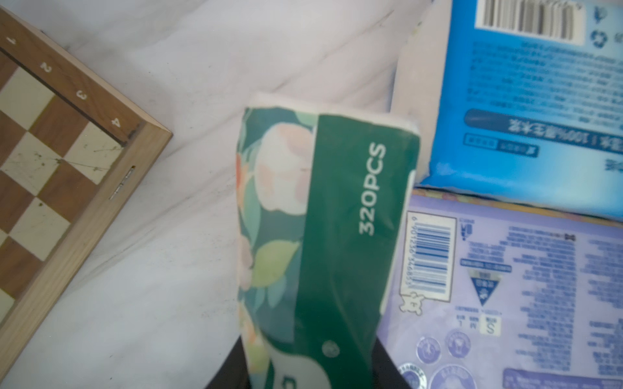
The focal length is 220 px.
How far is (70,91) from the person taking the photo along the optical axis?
12.6cm

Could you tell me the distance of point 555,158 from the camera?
0.092 metres

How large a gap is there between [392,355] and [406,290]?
0.092 ft

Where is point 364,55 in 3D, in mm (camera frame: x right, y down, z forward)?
(41, -93, 161)

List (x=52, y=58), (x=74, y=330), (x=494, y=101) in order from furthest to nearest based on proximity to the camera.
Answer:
(x=74, y=330), (x=52, y=58), (x=494, y=101)

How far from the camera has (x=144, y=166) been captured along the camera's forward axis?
148 millimetres

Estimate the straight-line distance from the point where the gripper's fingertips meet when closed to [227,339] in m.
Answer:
0.097

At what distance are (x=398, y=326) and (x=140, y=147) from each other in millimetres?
171

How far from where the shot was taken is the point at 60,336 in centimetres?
15.3

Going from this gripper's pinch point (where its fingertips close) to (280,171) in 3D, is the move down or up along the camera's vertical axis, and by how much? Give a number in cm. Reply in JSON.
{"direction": "up", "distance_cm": 5.5}

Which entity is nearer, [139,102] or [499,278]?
[499,278]

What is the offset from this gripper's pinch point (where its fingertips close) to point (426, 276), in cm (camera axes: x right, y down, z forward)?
(5.4, -1.3, 0.5)

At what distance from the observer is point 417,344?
0.325ft

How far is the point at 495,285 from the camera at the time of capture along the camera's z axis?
0.332 feet

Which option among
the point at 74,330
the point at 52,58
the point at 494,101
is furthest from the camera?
the point at 74,330

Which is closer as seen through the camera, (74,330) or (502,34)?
(502,34)

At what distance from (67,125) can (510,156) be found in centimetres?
22.8

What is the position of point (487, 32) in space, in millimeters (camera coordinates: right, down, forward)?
(76, -62, 92)

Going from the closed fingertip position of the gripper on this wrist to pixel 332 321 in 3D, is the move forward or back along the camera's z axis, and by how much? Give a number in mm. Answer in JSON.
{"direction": "back", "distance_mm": 40}

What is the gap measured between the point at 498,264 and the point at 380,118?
0.098 metres

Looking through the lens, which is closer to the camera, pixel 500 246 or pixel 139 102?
pixel 500 246

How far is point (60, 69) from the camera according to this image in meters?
0.126

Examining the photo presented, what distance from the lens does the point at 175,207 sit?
0.512 feet

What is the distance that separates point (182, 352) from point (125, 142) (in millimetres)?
137

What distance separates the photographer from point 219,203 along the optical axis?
0.157 metres

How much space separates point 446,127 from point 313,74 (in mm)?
103

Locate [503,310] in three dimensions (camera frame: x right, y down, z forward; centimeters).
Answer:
(9.0, 5.2, 10.1)
